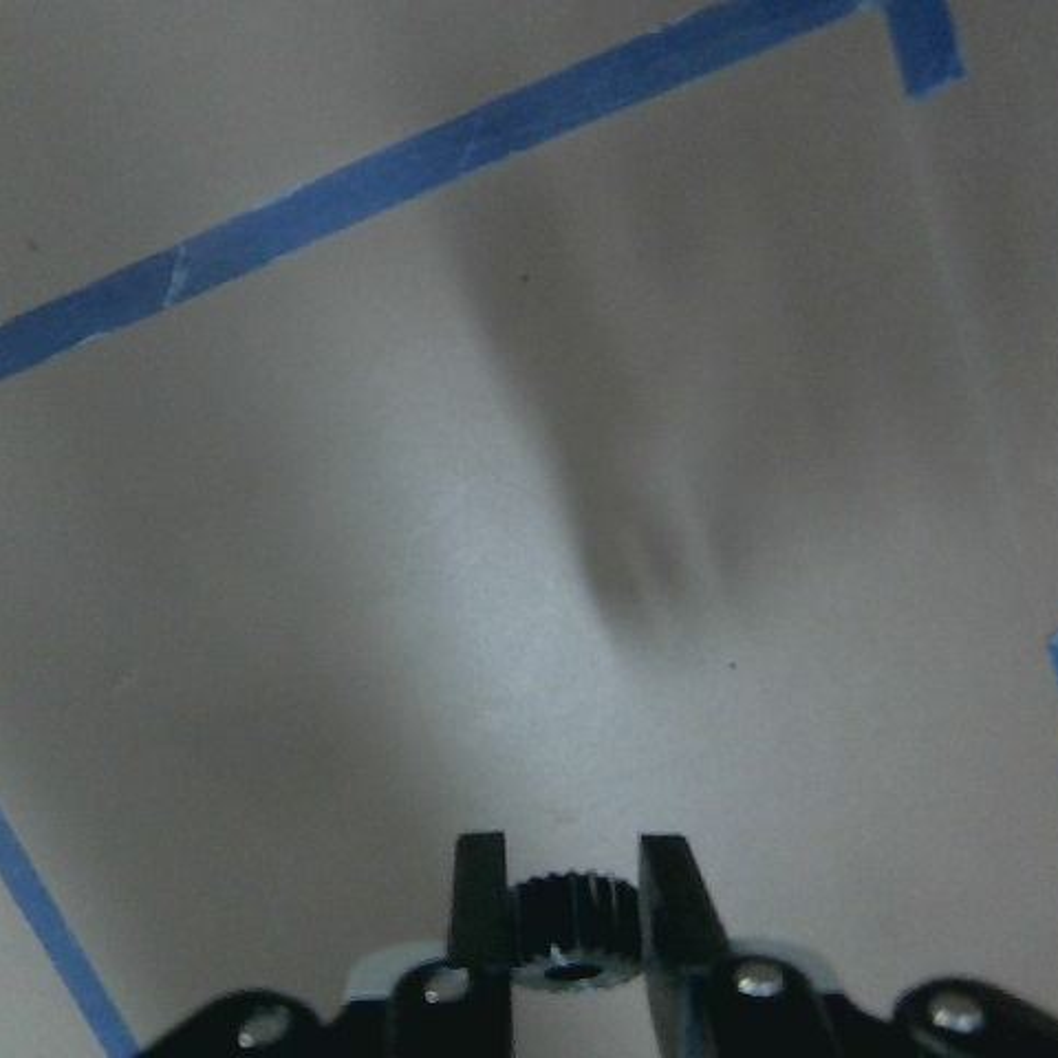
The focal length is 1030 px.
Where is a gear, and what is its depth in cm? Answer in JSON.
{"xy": [576, 920], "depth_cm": 14.3}
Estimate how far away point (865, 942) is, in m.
0.226
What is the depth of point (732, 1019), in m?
0.106
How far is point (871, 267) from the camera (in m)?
0.183
